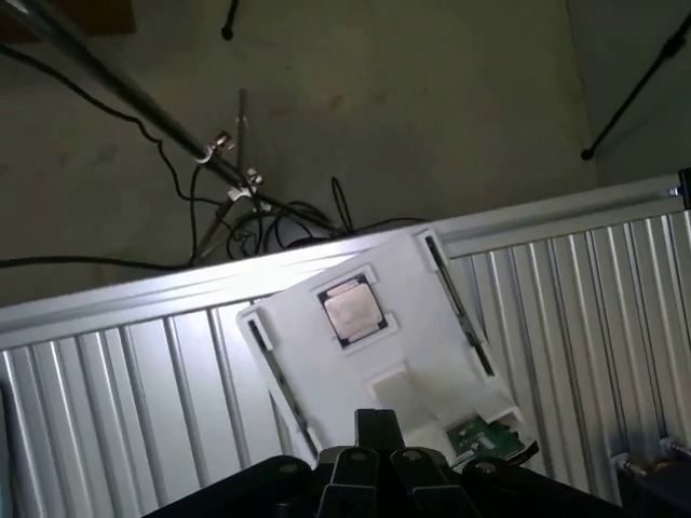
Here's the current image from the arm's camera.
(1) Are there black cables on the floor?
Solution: Yes, several black cables lie on the floor.
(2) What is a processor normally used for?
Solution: It carries out the instructions that make a computer work.
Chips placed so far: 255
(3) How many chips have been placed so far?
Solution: 255 chips.
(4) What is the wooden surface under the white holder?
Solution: The surface under the white holder is not wooden; it is ridged, silvery metal.
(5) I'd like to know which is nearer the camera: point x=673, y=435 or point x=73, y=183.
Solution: Point x=673, y=435
